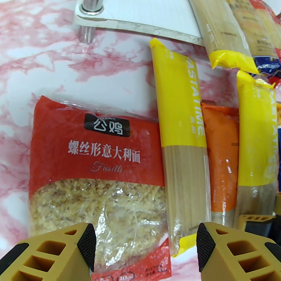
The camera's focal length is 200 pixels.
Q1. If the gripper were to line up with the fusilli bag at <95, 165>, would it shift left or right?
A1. left

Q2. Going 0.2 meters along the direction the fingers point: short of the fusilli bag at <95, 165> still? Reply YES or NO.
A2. NO

